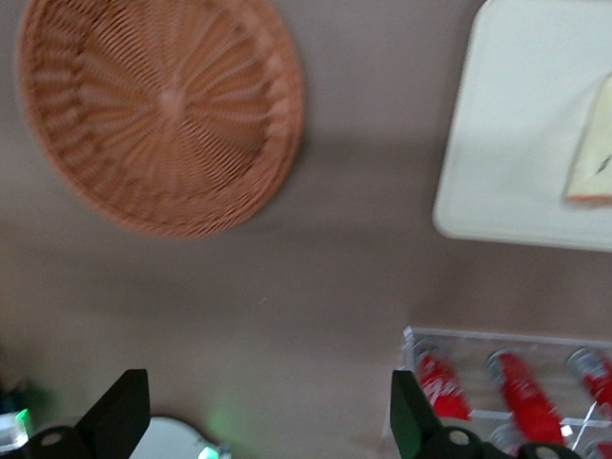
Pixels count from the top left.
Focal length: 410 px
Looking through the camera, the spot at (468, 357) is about 58.7 centimeters away.
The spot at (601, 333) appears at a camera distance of 56.3 centimeters.
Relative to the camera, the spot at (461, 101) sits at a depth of 45.3 centimeters.
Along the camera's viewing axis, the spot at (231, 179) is 49.6 centimeters out.
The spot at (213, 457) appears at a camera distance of 68.7 centimeters.
